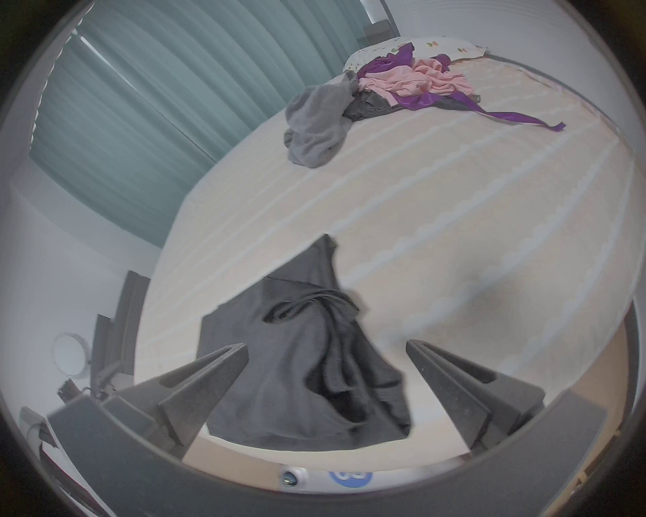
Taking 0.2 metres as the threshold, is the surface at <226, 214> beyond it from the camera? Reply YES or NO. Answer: YES
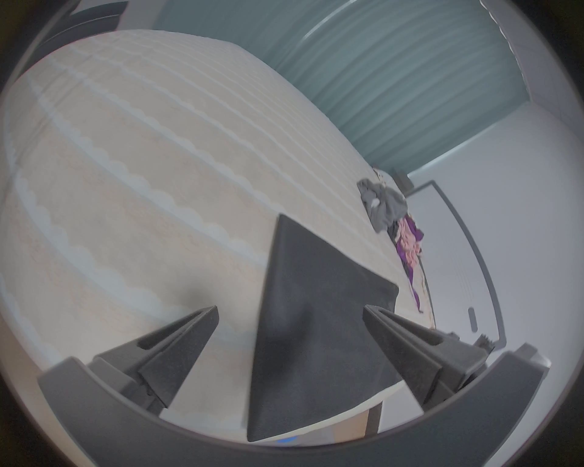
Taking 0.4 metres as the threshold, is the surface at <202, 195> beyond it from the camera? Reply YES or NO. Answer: NO
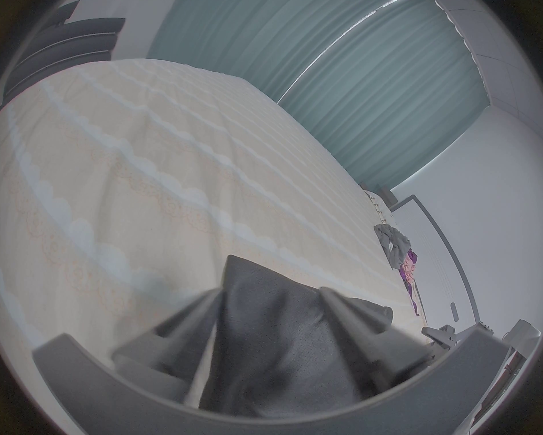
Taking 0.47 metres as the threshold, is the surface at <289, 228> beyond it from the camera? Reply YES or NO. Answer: NO
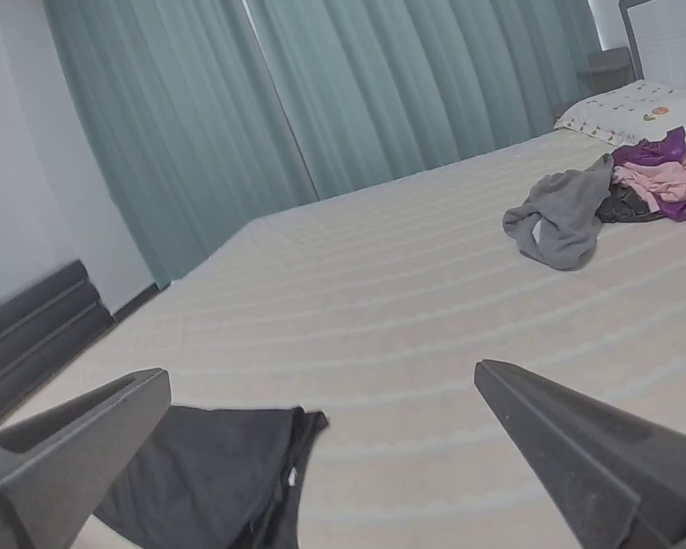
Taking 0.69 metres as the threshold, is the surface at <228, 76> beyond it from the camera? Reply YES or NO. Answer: YES
